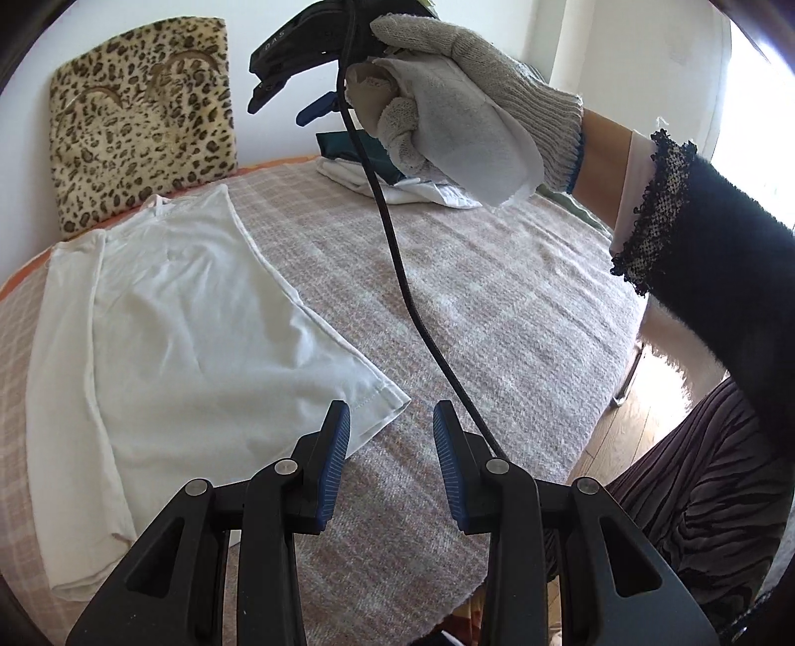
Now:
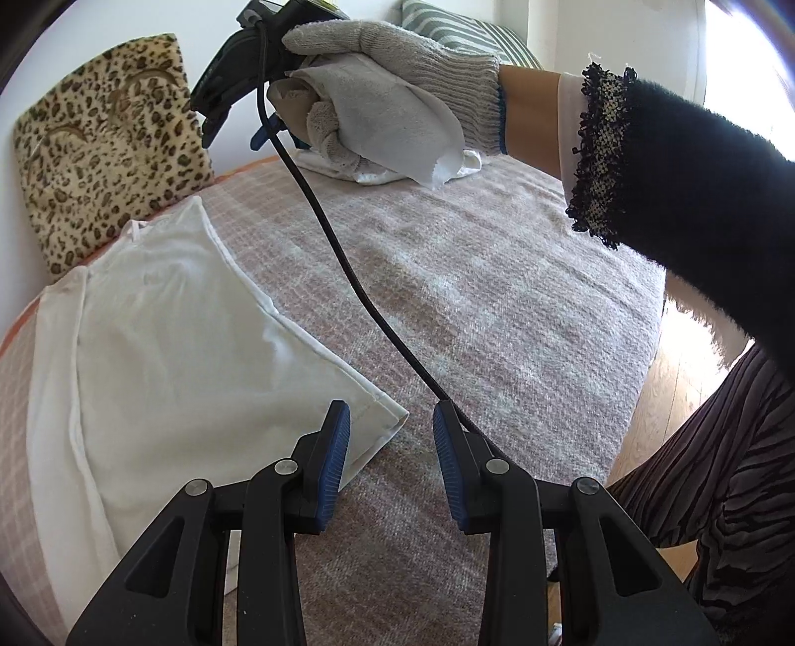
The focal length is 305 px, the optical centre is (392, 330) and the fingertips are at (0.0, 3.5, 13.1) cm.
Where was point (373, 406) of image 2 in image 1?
[383, 390]
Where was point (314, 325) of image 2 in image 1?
[333, 320]
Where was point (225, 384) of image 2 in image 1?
[252, 359]
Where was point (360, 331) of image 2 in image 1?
[373, 331]
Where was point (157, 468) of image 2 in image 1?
[174, 426]
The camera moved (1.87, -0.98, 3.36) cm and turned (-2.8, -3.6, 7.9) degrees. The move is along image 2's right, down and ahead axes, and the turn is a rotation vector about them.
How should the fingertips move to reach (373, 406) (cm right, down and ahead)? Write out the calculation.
In image 1: (383, 390)
Lens distortion: small
Without the rotation = (383, 390) rotated by (2.8, 3.6, -7.9) degrees = (409, 374)
Shift in x = 409 - 373 = 36 px
Pixels from centre = 409 - 392 = 17 px
Depth = (focal length * move right - pixels from centre * move ahead) / shift = (305 * 1.87 - 17 * 3.36) / 36 = (570.35 - 57.12) / 36 = 513.23 / 36 = 14.3 cm
Right of the camera = (x - centre x) * depth / focal length = (373 - 392) * 14.3 / 305 = -0.9 cm
Down from the camera = (y - centre y) * depth / focal length = (406 - 330) * 14.3 / 305 = 3.6 cm
From the fingertips = (right, down, depth) - fingertips = (-0.9, 3.6, 14.3) - (0.0, 3.5, 13.1) = (-0.9, 0.1, 1.2) cm
Between the fingers? maybe
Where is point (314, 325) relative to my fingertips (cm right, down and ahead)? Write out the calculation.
In image 1: (333, 320)
Lens distortion: small
Without the rotation = (333, 320) rotated by (2.8, 3.6, -7.9) degrees = (351, 312)
Shift in x = 351 - 314 = 37 px
Pixels from centre = 351 - 392 = -41 px
Depth = (focal length * move right - pixels from centre * move ahead) / shift = (305 * 1.87 - (-41) * 3.36) / 37 = (570.35 - (-137.76)) / 37 = 708.11 / 37 = 19.1 cm
Right of the camera = (x - centre x) * depth / focal length = (314 - 392) * 19.1 / 305 = -4.9 cm
Down from the camera = (y - centre y) * depth / focal length = (325 - 330) * 19.1 / 305 = -0.3 cm
From the fingertips = (right, down, depth) - fingertips = (-4.9, -0.3, 19.1) - (0.0, 3.5, 13.1) = (-4.9, -3.8, 6.0) cm
Between the fingers? no
